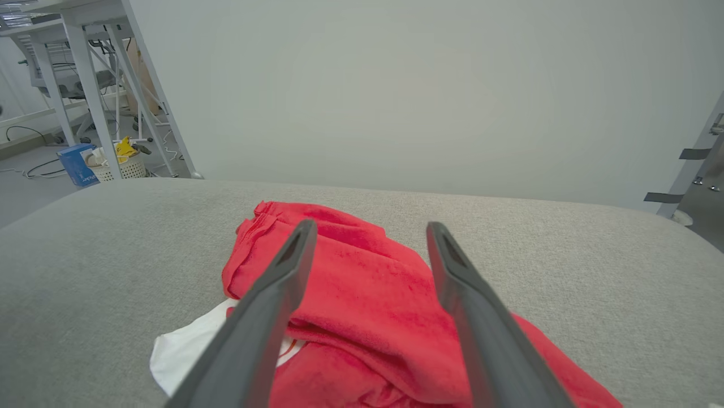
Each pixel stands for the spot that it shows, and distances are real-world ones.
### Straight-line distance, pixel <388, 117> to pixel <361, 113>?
62 mm

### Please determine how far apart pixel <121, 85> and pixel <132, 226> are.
2663 mm

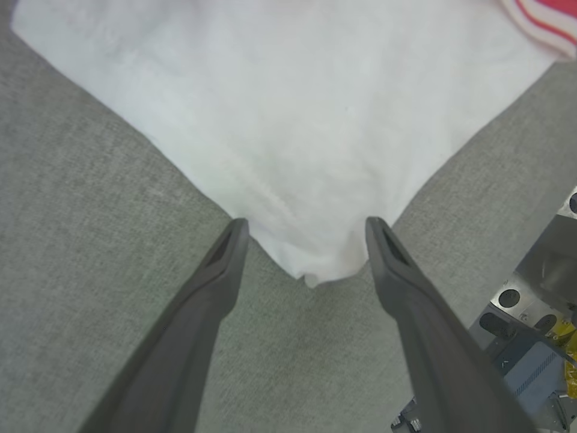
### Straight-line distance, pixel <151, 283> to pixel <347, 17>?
119 mm

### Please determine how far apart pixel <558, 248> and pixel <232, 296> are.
399 mm

